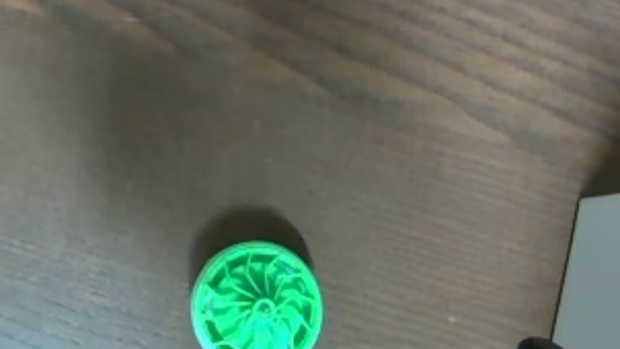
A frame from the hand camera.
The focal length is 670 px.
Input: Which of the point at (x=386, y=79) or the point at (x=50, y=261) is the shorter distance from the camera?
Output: point at (x=50, y=261)
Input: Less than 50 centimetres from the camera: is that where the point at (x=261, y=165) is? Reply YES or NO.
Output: YES
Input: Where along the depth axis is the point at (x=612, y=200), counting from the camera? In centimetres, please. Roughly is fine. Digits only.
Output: 31
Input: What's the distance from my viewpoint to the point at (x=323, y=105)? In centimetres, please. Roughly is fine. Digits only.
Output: 31
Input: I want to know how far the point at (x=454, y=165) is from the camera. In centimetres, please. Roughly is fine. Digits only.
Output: 32
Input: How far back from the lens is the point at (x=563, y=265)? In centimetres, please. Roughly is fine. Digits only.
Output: 33
